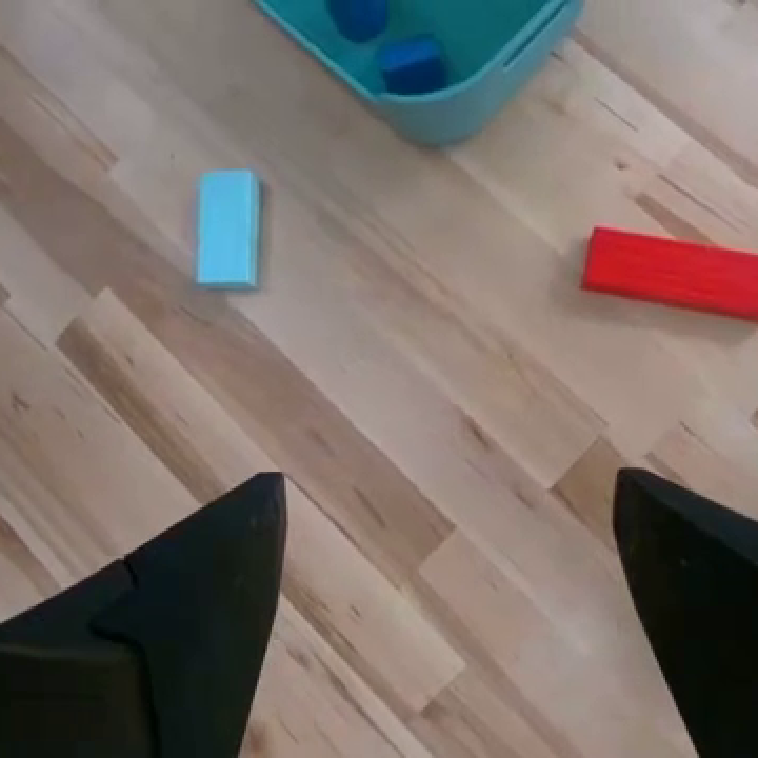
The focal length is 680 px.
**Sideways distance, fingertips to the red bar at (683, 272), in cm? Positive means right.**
12.6

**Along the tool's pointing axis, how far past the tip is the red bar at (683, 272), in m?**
0.225

